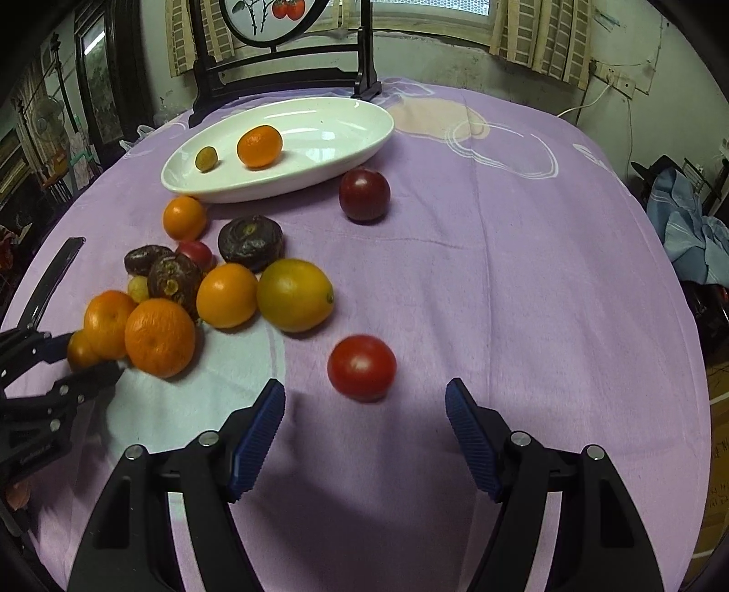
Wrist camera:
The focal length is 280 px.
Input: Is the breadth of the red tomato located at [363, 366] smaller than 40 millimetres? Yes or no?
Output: yes
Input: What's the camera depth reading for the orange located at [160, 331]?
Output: 116 millimetres
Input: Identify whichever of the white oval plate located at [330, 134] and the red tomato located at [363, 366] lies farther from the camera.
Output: the white oval plate
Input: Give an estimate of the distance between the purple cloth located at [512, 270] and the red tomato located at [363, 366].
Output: 127 millimetres
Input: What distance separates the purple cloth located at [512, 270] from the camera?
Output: 172 millimetres
